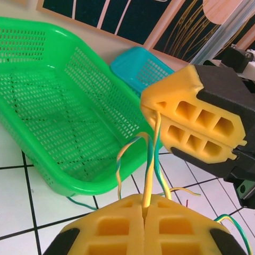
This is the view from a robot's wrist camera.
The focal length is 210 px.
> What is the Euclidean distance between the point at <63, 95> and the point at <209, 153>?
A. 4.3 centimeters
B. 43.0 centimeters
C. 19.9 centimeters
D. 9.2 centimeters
B
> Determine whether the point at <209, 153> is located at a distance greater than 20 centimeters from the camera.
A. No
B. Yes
A
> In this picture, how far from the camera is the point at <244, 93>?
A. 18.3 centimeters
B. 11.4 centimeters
B
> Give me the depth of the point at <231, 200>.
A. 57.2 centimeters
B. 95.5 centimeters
A
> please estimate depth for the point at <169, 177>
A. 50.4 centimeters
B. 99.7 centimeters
A
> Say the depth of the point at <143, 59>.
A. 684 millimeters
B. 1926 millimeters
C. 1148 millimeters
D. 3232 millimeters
A
